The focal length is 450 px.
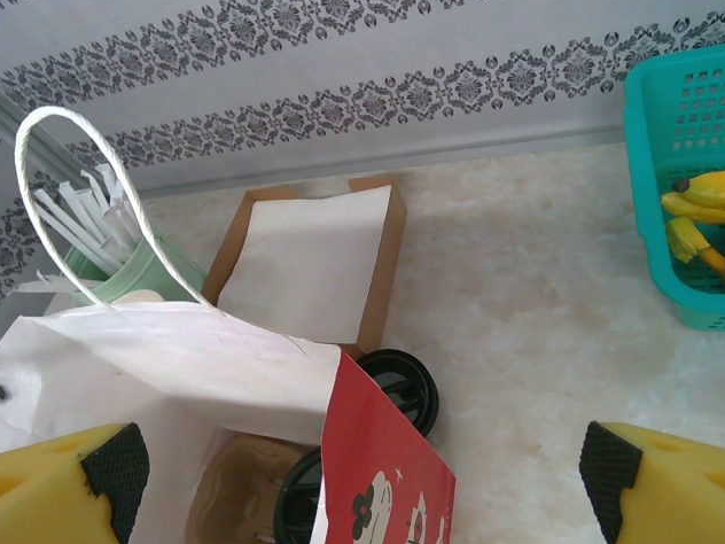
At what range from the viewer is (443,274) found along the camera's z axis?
19.27 inches

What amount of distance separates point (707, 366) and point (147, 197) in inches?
32.42

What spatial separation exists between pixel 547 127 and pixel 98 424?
556mm

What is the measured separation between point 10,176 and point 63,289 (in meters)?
0.458

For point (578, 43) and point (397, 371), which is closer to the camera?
point (397, 371)

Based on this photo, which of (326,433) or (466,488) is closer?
(326,433)

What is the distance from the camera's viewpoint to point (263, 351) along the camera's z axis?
0.780 feet

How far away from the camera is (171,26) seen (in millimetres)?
539

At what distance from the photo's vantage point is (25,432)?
0.258 metres

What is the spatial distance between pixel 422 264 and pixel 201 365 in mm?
288

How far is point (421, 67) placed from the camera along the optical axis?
523 millimetres

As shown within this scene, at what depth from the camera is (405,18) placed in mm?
480

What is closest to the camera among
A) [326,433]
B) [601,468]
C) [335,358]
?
[601,468]

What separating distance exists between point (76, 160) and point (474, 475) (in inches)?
31.94

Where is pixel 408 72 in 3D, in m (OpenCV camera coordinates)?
(0.055, -0.235, 0.533)

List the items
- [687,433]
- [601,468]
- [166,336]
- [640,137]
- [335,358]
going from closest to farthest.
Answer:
[601,468], [335,358], [166,336], [687,433], [640,137]

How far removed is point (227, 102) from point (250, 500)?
1.632 feet

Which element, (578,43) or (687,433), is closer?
(687,433)

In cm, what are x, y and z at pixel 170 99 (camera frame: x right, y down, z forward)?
(-27.1, -24.3, 63.4)

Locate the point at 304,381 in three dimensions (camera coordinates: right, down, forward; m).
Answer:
(-0.034, 0.064, 0.263)

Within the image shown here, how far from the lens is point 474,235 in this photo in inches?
19.82

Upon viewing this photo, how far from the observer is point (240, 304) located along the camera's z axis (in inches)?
20.59

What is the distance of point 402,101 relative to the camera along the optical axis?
56.8cm
